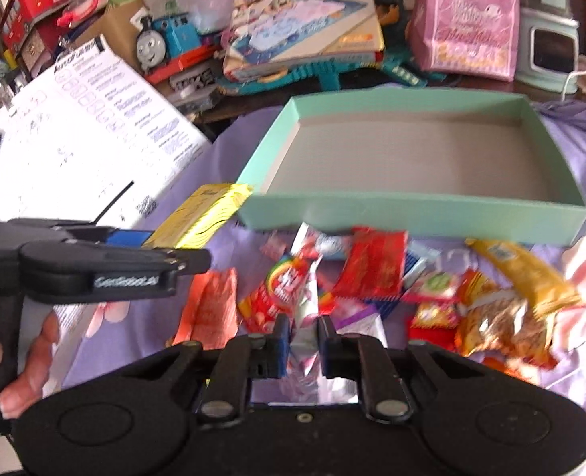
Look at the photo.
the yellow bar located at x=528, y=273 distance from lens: 16.9 cm
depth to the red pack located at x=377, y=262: 24.8 cm
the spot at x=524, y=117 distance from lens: 31.5 cm
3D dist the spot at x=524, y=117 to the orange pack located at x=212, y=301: 48.3 cm
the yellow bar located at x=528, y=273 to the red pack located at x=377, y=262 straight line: 12.9 cm
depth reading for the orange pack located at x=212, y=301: 26.6 cm
